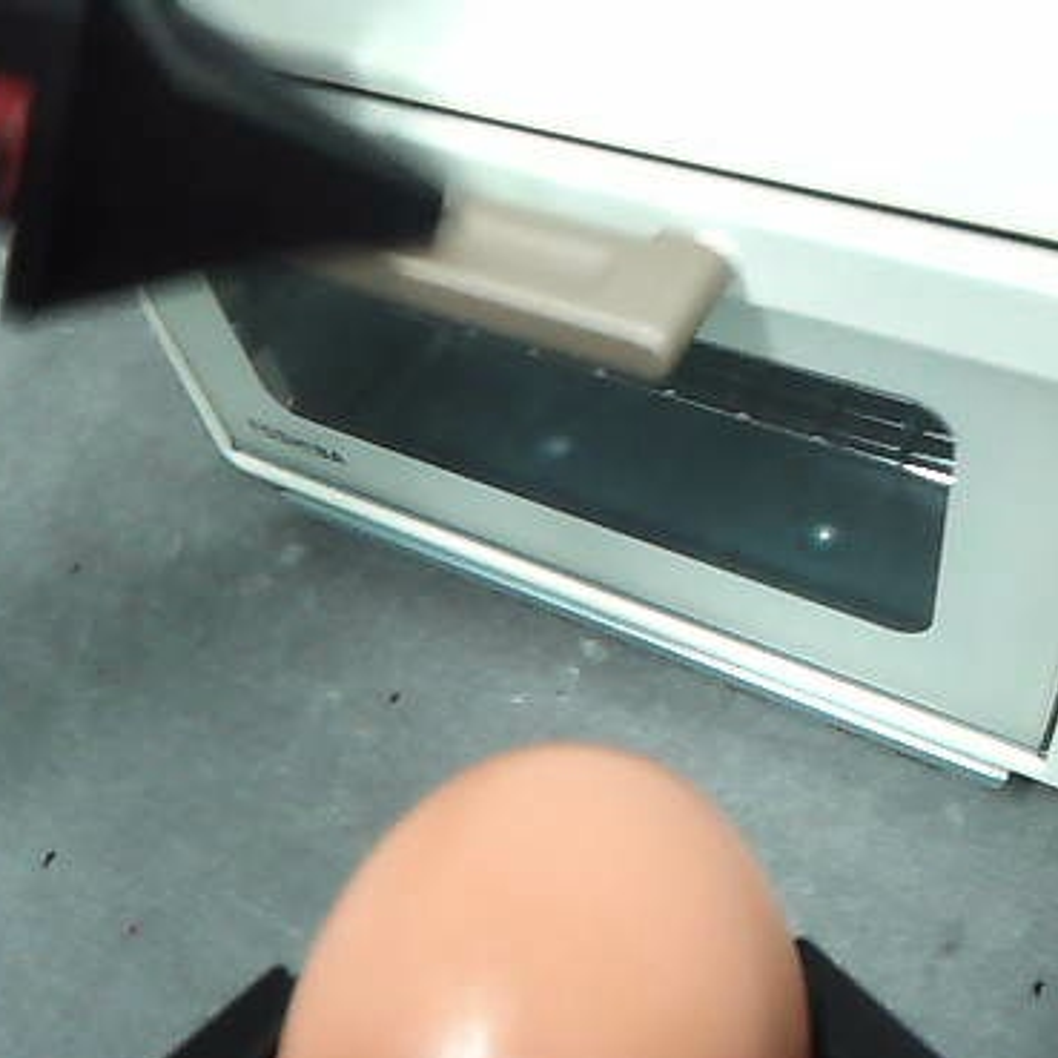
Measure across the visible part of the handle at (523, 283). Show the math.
Physical size ≈ 2.6 cm
Edge pixels: (508, 336), (543, 215)
Size in the image = √((543 − 508)² + (336 − 215)²) = 126 px
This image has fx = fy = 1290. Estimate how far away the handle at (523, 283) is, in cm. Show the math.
Distance = focal length × physical size ÷ size in the image = 1290 × 2.6 ÷ 126 = 26.6 cm
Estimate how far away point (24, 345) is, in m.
0.567
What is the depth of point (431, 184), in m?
0.263
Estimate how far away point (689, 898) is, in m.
0.095
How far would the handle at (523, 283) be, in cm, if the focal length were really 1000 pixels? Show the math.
Distance = focal length × physical size ÷ size in the image = 1000 × 2.6 ÷ 126 = 20.6 cm
